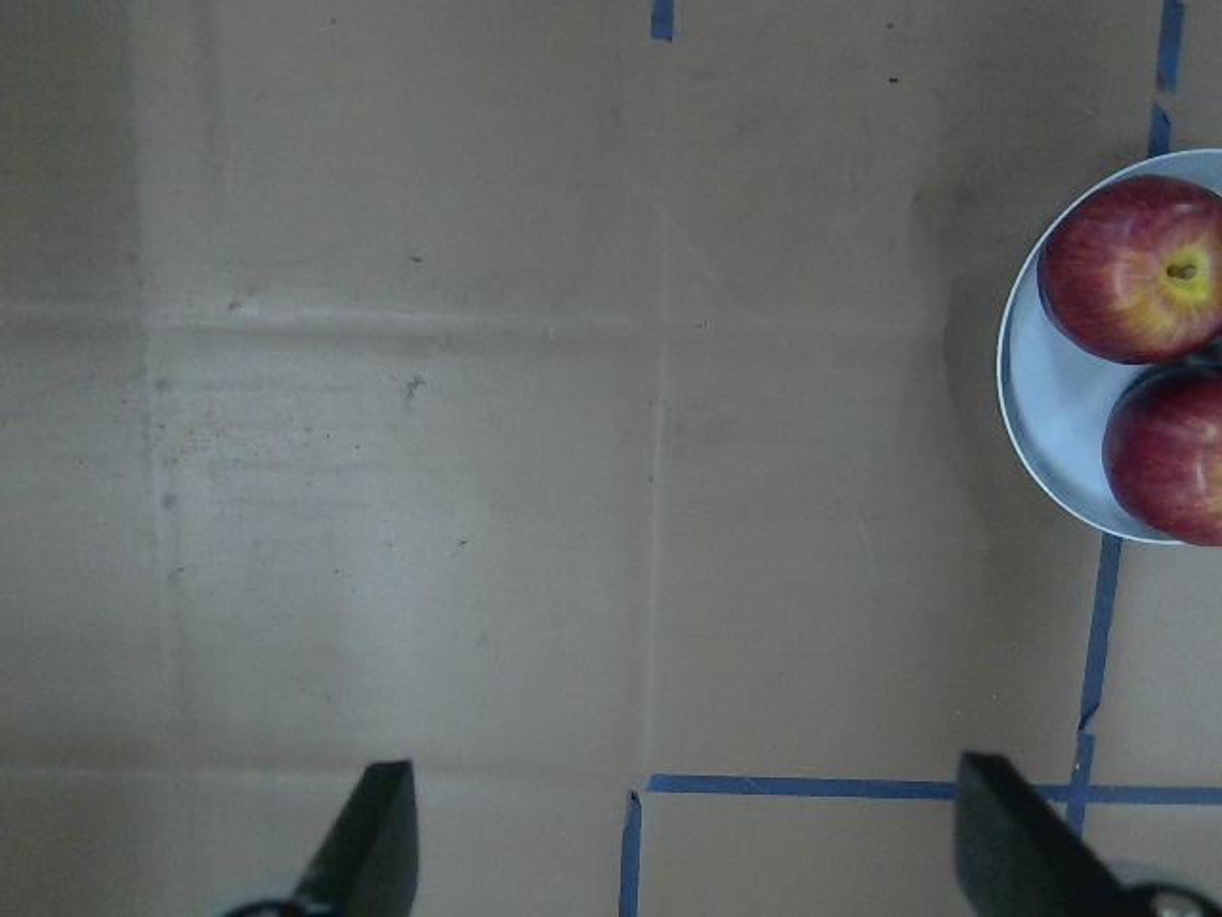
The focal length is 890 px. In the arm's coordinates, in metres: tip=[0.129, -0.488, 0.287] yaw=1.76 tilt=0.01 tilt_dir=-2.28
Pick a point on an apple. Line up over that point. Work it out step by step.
Apple: pixel (1131, 262)
Where the gripper would land: (644, 514)
Offset right in the image ≈ 0.196 m
Offset up in the image ≈ 0.111 m
Image right, in the arm's axes = (cos(yaw), sin(yaw)) = (cos(1.76), sin(1.76)) = (-0.188, 0.982)
Image up, in the arm's axes = (-sin(yaw), cos(yaw)) = (-0.982, -0.188)
Move = offset right * image right + offset up * image up = 0.196 * (-0.188, 0.982) + 0.111 * (-0.982, -0.188) = (-0.146, 0.172) m
Goal = tip + move = (0.129, -0.488) + (-0.146, 0.172) = (-0.017, -0.316) m
Length of the move = sqrt((-0.146)^2 + 0.172^2) = 0.226 m
Already lined up (within 0.02 m)? 0.226 >= 0.02, so no
